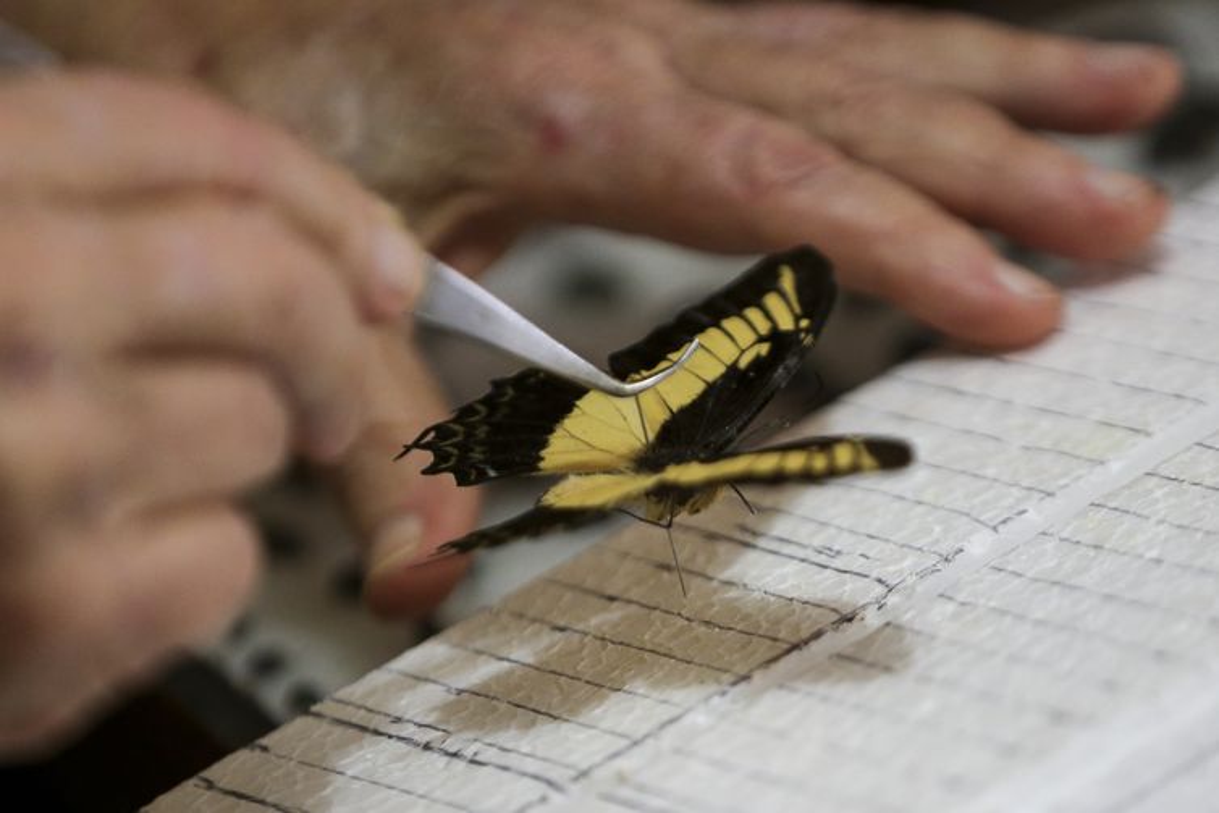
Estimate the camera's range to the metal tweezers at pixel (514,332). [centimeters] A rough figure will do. 30
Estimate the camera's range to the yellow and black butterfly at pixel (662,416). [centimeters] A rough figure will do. 34
